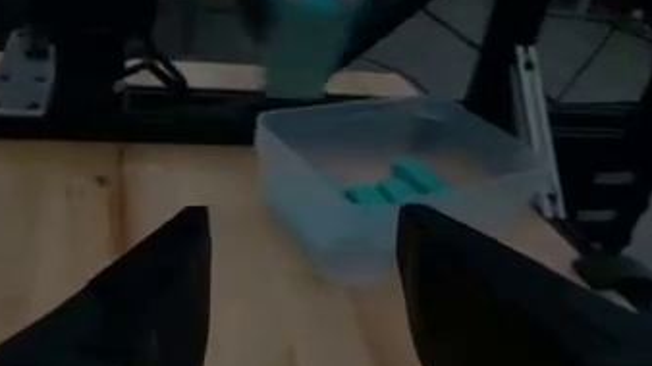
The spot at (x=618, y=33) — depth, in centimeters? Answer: 387.7
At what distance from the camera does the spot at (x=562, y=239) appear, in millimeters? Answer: 502
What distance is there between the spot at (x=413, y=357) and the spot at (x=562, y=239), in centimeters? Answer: 19.8
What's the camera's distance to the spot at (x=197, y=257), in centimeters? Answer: 8.6
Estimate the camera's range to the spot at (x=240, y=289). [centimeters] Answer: 37.9
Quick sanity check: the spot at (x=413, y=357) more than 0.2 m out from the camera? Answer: yes
